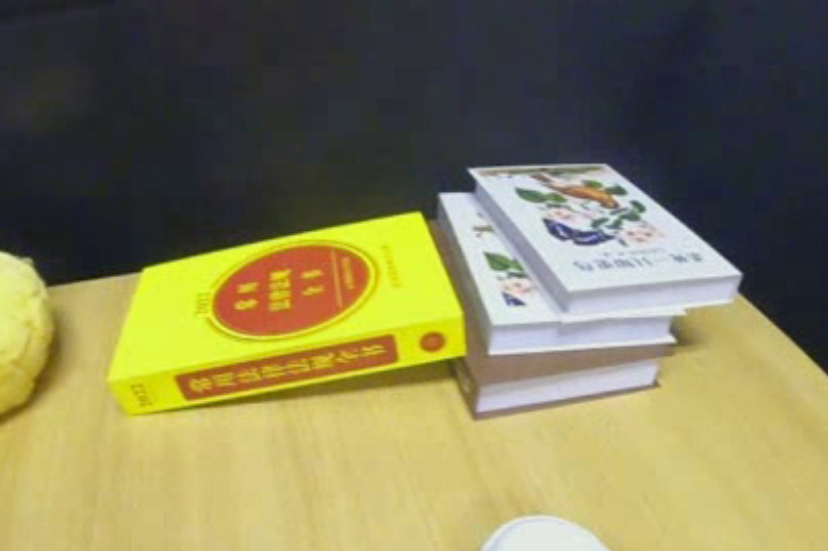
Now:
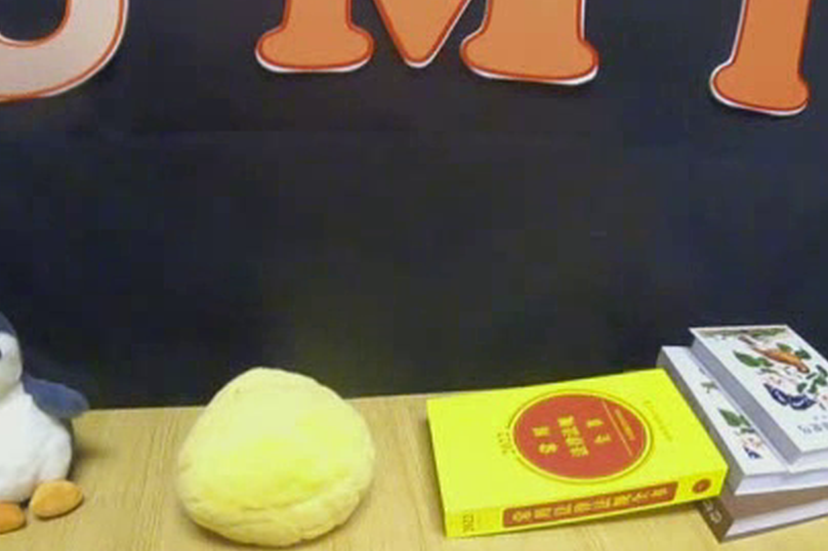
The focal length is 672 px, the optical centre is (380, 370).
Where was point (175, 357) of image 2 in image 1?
out of view
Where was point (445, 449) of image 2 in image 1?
[136, 316]
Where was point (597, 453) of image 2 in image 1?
[301, 306]
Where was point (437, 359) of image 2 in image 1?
[191, 234]
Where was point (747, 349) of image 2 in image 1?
[536, 185]
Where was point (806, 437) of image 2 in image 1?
[583, 275]
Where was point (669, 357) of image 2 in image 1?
[443, 203]
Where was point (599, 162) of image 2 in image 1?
[336, 2]
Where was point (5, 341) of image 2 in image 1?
out of view
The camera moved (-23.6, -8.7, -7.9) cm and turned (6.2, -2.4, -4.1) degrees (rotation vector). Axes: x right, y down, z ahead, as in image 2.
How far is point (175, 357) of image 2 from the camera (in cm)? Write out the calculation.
In image 1: out of view, so can't triangulate
Depth ≈ 80.5 cm
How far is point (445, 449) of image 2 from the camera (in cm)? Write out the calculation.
In image 1: (136, 316)
Lens distortion: too large to triangulate
Depth ≈ 61.8 cm
